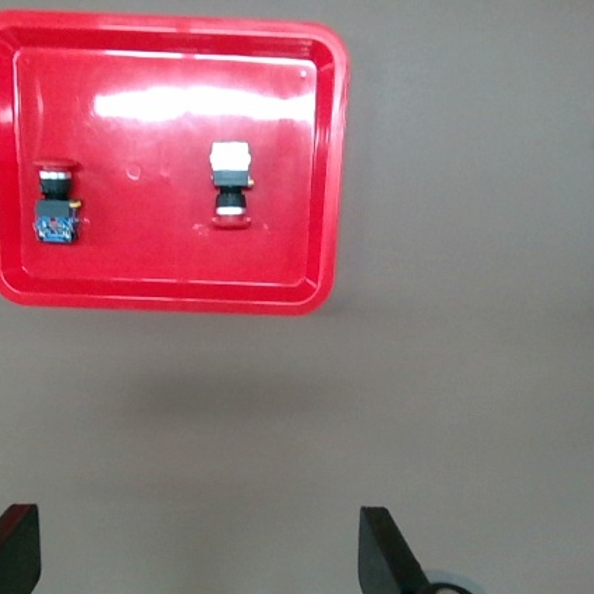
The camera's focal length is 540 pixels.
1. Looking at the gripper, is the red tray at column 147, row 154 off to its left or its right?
left
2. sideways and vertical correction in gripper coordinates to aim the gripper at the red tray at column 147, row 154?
0.07 metres left; 0.18 metres up
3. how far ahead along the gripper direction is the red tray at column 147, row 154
about 0.38 metres
